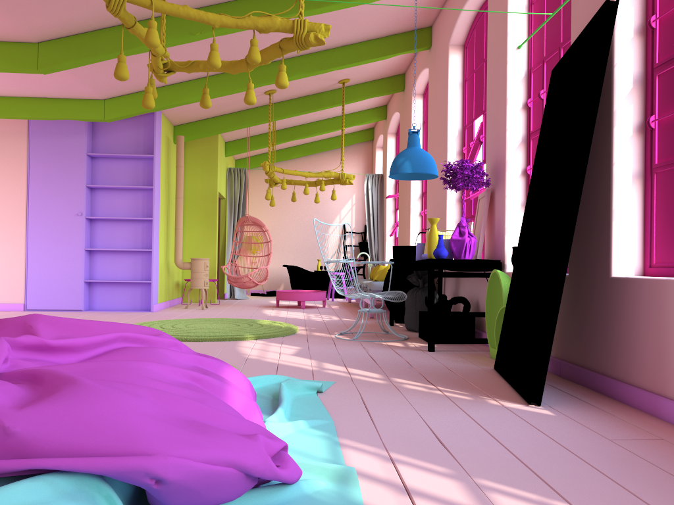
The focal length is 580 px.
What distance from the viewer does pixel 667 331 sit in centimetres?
291

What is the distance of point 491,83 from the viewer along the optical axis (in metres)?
5.63

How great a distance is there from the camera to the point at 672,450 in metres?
2.42

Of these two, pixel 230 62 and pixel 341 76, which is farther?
pixel 341 76

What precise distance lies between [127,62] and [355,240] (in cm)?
828

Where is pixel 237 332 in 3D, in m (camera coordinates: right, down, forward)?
(-1.00, 0.74, 5.86)

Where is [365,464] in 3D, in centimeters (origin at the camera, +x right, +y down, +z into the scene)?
(11, 77, 219)

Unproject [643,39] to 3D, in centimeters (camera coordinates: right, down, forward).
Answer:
(182, -130, 347)

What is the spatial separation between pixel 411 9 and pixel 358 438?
20.8 feet

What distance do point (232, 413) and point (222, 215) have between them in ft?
34.7

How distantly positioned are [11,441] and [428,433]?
1.74m

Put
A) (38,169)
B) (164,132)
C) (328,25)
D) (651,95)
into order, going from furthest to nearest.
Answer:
(164,132), (38,169), (328,25), (651,95)

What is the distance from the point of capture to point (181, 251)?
31.1ft

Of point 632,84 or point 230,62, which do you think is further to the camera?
point 230,62

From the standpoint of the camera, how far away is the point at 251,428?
1.92 m

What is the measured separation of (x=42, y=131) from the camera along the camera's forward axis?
8.57 m

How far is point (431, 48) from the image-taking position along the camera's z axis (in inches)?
323

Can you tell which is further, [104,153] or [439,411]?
[104,153]

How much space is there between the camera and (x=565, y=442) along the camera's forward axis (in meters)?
2.51

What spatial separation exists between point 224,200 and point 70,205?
159 inches

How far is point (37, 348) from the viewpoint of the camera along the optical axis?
202 centimetres

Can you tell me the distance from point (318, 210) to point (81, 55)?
28.7ft

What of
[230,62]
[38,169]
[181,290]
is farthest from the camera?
[181,290]
